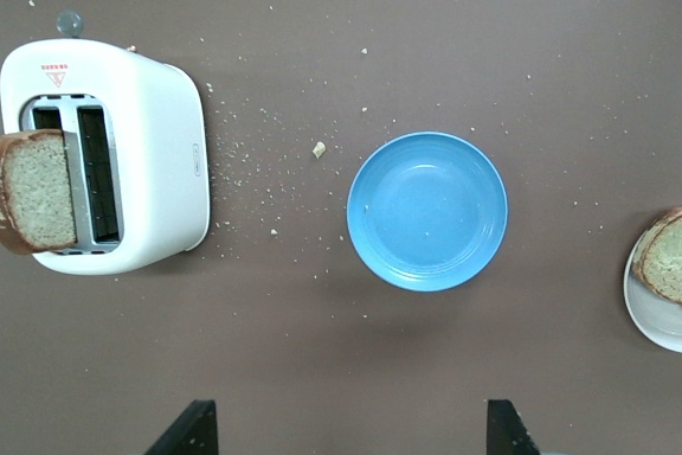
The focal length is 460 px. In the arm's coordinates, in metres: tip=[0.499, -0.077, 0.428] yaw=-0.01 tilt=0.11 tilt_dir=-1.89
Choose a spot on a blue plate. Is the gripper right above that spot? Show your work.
Blue plate: at (428, 200)
Going straight down, the gripper lands at: (386, 219)
Gap right in the image ≈ 0.053 m
Gap up in the image ≈ 0.024 m
Image right, in the arm's axes = (cos(yaw), sin(yaw)) = (cos(-0.01), sin(-0.01)) = (1.000, -0.010)
Image up, in the arm's axes = (-sin(yaw), cos(yaw)) = (0.010, 1.000)
Move = gap right · image right + gap up · image up = 0.053 · (1.000, -0.010) + 0.024 · (0.010, 1.000) = (0.053, 0.023) m
Target = tip + move = (0.499, -0.077) + (0.053, 0.023) = (0.552, -0.054) m
Distance to move = √(0.053² + 0.023²) = 0.058 m
Lined up (within 0.02 m)? 0.058 ≥ 0.02, so no
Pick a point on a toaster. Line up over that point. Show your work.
Toaster: at (127, 111)
Going straight down, the gripper lands at: (386, 219)
Gap right in the image ≈ -0.234 m
Gap up in the image ≈ 0.128 m
Image right, in the arm's axes = (cos(yaw), sin(yaw)) = (cos(-0.01), sin(-0.01)) = (1.000, -0.010)
Image up, in the arm's axes = (-sin(yaw), cos(yaw)) = (0.010, 1.000)
Move = gap right · image right + gap up · image up = -0.234 · (1.000, -0.010) + 0.128 · (0.010, 1.000) = (-0.233, 0.130) m
Target = tip + move = (0.499, -0.077) + (-0.233, 0.130) = (0.266, 0.053) m
Distance to move = √((-0.233)² + 0.130²) = 0.267 m
Lined up already (within 0.02 m)? 0.267 ≥ 0.02, so no
